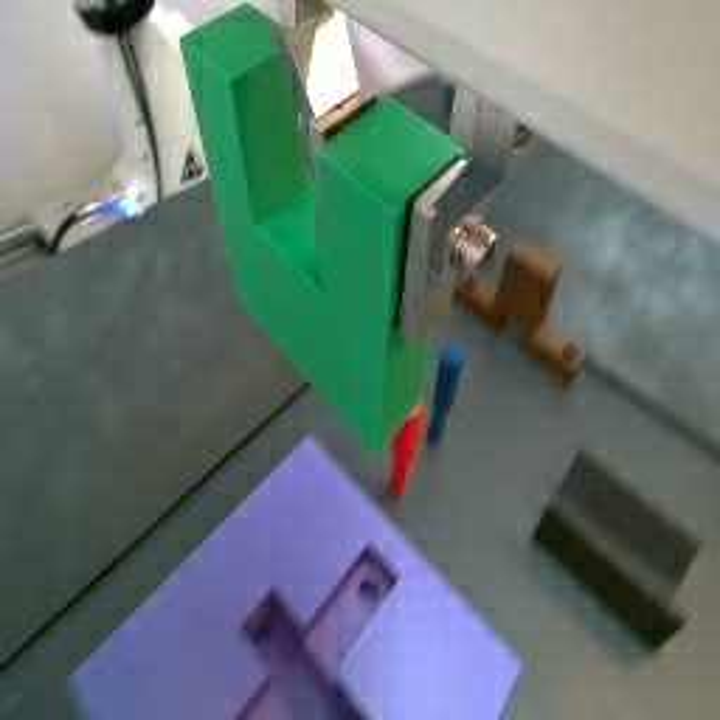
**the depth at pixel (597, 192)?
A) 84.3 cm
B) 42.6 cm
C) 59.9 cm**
C

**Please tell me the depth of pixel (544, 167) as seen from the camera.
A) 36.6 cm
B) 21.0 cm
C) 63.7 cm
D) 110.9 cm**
C

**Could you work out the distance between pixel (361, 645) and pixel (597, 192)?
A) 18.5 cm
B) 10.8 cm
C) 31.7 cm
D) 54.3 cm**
D

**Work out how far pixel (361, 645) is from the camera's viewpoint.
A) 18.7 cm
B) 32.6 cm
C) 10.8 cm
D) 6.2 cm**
B

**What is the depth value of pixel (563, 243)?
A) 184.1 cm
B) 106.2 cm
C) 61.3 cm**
C

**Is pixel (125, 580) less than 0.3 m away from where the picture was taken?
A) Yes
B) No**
B

